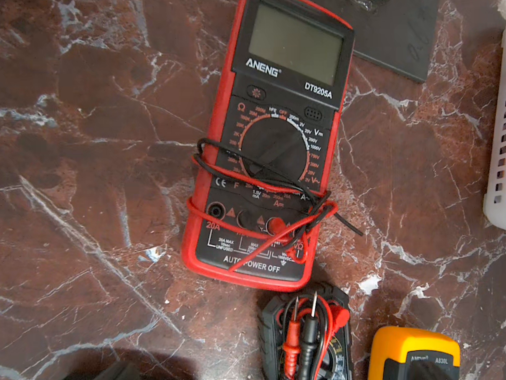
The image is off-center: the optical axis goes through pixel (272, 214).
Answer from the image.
How far is the red ANENG meter from the closed-fingertip point along each camera axis (x right, y down, z forward)? Report x, y, z in centimeters, measured from the fingertips.
[-0.8, -5.6, 8.2]

